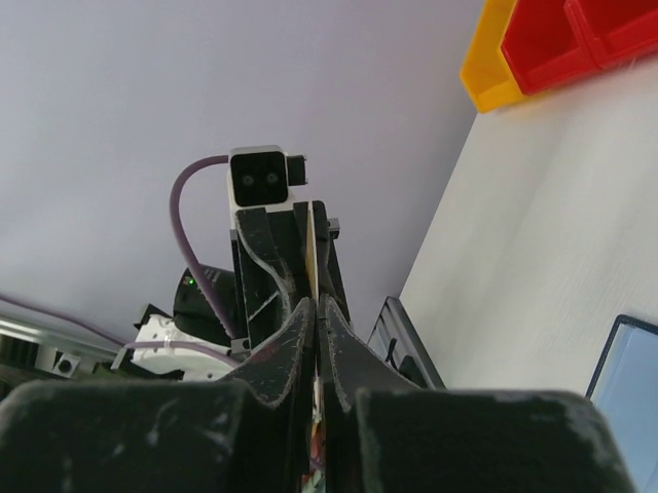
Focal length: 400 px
depth reading for pixel (216, 27) ... 26.5 in
pixel (602, 101) depth from viewpoint ... 15.4 in
lens-to-pixel (116, 40) distance ... 26.2 in
